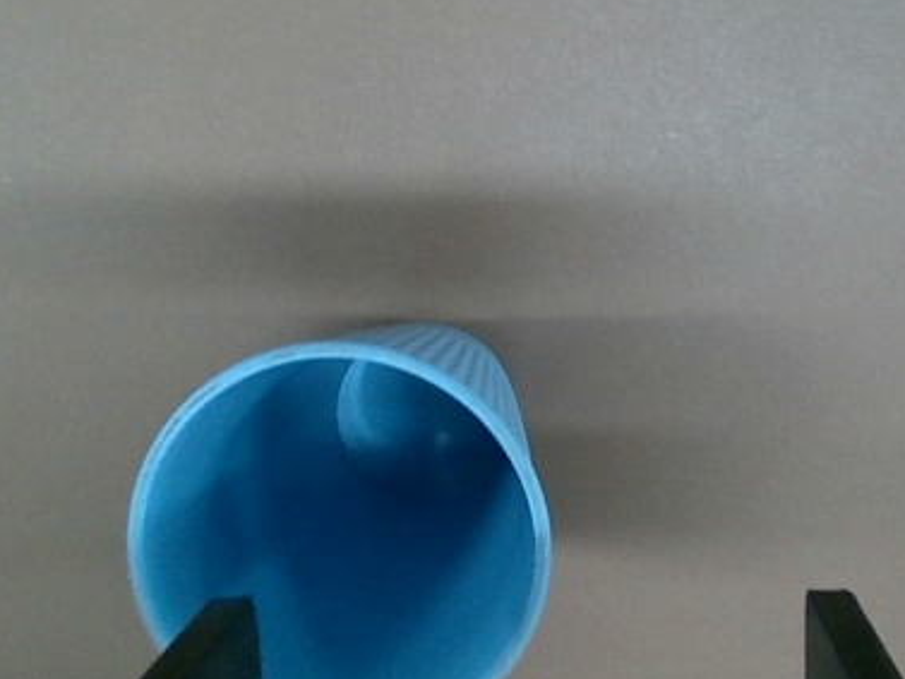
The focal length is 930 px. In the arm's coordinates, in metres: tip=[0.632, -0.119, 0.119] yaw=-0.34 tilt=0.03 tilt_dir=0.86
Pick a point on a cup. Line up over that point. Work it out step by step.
Cup: at (344, 483)
Going straight down, the gripper lands at: (537, 565)
Offset right in the picture ≈ -0.062 m
Offset up in the picture ≈ -0.013 m (measured in the arm's xy plane; from this camera angle, the point appears above the landing spot)
Picture right, in the arm's axes = (cos(yaw), sin(yaw)) = (cos(-0.34), sin(-0.34)) = (0.943, -0.333)
Picture up, in the arm's axes = (-sin(yaw), cos(yaw)) = (0.333, 0.943)
Move = offset right · picture right + offset up · picture up = -0.062 · (0.943, -0.333) + (-0.013) · (0.333, 0.943) = (-0.063, 0.008) m
Target = tip + move = (0.632, -0.119) + (-0.063, 0.008) = (0.569, -0.111) m
Length of the move = √((-0.063)² + 0.008²) = 0.064 m
Already lined up (within 0.02 m)? 0.064 ≥ 0.02, so no
